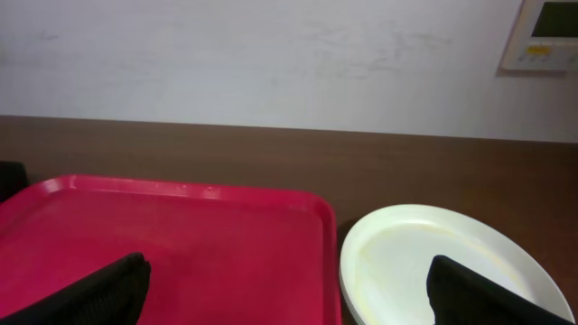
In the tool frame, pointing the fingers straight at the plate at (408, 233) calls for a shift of 13.6 cm right and 13.9 cm down.
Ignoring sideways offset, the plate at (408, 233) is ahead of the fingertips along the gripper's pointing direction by 19.5 cm.
